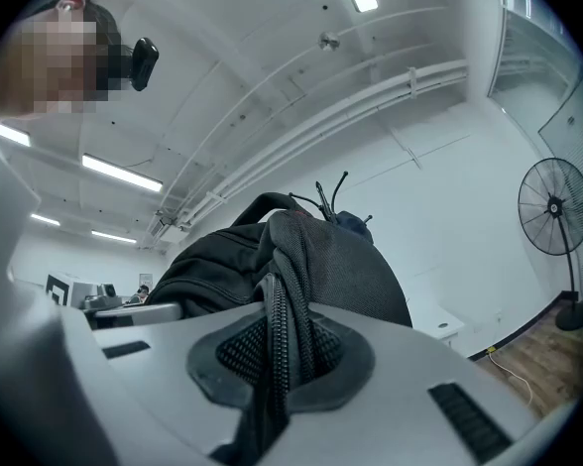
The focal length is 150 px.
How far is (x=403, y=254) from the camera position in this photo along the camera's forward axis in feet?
3.989

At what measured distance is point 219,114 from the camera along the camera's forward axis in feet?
5.780

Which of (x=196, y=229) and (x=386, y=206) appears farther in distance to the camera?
(x=196, y=229)

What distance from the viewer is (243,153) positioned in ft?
8.049

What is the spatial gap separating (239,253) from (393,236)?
1.528 meters

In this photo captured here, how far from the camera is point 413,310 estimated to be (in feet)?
3.443

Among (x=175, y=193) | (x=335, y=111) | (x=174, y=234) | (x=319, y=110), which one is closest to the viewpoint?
(x=335, y=111)

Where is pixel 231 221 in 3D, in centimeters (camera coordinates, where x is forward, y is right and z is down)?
(262.2, -109.9, -20.8)

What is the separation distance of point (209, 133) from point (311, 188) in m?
1.401

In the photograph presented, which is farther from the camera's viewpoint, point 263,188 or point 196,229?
point 196,229

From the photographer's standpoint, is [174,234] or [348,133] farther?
[174,234]

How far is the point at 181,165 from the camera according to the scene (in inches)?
89.18

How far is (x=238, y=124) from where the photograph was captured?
2.016 metres

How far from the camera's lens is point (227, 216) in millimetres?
2727

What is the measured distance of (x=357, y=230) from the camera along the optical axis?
51.1 centimetres

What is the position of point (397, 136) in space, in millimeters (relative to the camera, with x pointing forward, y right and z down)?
(1367, 1247, -1128)

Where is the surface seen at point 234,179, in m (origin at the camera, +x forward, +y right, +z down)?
(1.902, -0.777, -0.726)

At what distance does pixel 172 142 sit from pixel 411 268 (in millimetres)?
3613

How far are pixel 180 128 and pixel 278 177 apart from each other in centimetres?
176.7

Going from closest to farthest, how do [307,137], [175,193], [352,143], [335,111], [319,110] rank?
1. [335,111]
2. [307,137]
3. [352,143]
4. [319,110]
5. [175,193]

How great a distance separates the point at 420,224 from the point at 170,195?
421.9 cm

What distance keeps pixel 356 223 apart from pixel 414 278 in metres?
1.148

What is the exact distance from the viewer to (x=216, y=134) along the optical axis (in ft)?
6.699
